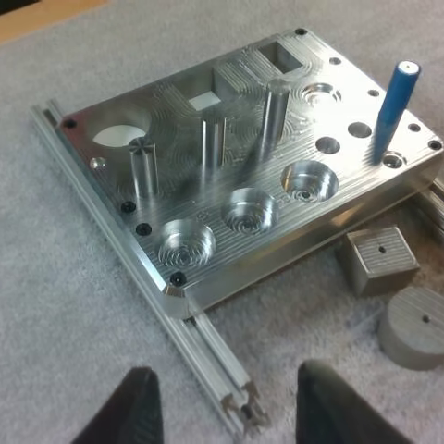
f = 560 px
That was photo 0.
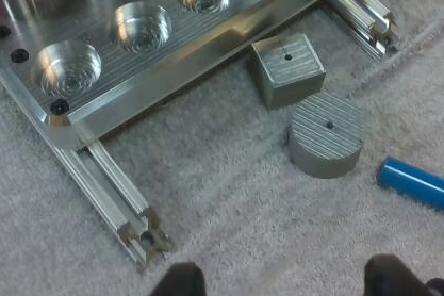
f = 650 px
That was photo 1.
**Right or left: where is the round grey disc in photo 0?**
right

